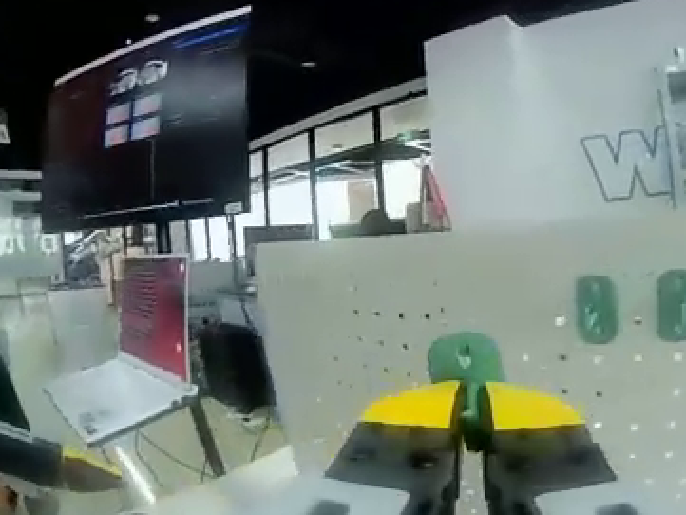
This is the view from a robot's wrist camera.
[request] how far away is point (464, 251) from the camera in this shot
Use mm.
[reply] Roughly 273 mm.
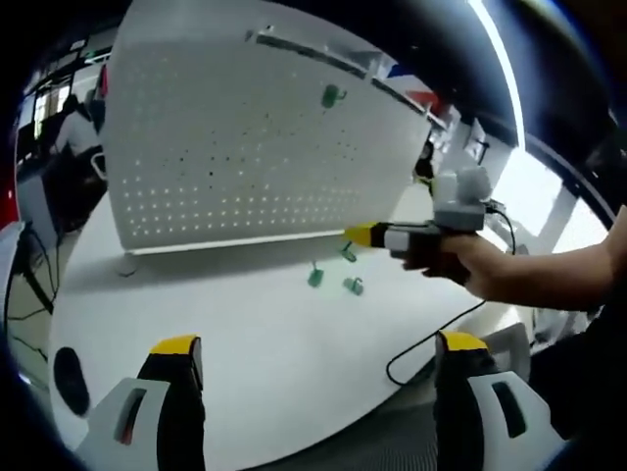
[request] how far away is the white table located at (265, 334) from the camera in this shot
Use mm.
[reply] Roughly 277 mm.
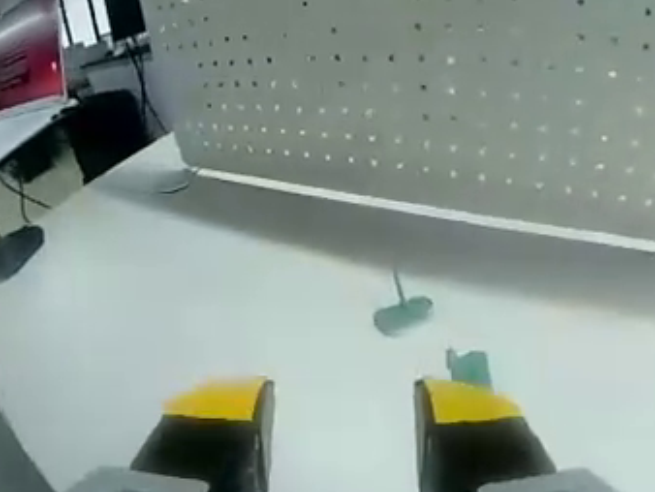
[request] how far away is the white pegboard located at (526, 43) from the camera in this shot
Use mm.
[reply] Roughly 247 mm.
